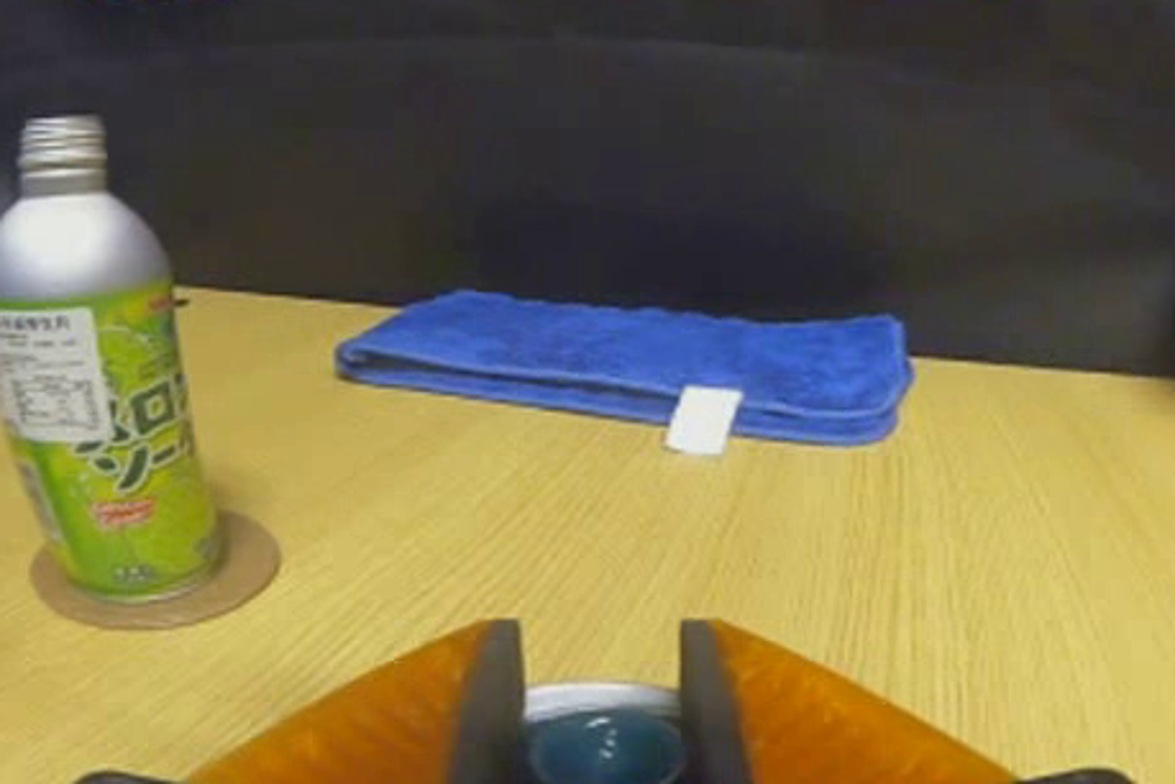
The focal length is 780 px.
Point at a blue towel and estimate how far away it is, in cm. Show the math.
Location: (605, 359)
Edge pixels: (339, 349), (909, 383)
Span in pixels = sqrt((909 - 339)**2 + (383 - 349)**2) = 571 px
True span ~ 34.6 cm
Distance = focal length * true span / span in pixels = 780 * 34.6 / 571 = 47.3 cm
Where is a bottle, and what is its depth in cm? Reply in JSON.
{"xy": [70, 265], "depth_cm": 17.4}
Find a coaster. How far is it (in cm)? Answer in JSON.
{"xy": [252, 552], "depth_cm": 25.5}
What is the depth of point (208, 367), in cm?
44.8
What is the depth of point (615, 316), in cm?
54.4
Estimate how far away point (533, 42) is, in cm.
47.2
